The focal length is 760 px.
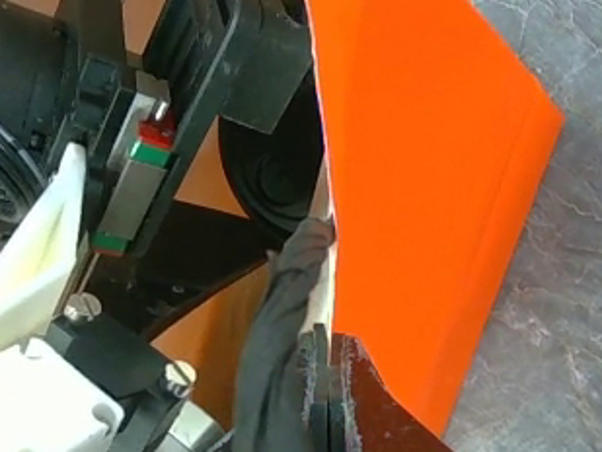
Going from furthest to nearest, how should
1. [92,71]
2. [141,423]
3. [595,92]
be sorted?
1. [595,92]
2. [92,71]
3. [141,423]

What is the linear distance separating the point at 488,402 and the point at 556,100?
14.8 cm

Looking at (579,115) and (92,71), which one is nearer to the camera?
(92,71)

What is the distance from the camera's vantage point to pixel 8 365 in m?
0.119

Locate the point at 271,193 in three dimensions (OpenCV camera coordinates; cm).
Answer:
(-1.0, -1.1, 27.6)

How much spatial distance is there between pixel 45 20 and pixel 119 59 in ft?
0.115

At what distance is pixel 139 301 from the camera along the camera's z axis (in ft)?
0.770

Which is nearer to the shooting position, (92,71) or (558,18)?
(92,71)

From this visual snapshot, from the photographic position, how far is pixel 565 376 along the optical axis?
0.346 m

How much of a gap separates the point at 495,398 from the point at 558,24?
7.16 inches

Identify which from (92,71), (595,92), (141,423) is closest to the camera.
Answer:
(141,423)

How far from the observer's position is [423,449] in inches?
3.46

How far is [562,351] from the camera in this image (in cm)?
34.8

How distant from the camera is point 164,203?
0.158 meters

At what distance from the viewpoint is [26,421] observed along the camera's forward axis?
11.6 cm

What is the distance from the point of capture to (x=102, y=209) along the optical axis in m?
0.156

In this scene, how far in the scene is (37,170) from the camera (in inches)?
6.60

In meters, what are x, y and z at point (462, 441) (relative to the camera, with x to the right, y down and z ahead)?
(0.079, 0.104, 0.363)

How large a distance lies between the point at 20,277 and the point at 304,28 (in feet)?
0.223

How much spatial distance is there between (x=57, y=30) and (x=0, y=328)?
3.18 inches

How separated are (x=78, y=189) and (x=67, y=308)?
27mm

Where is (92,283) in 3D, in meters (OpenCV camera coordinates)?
(-0.062, 0.017, 0.231)
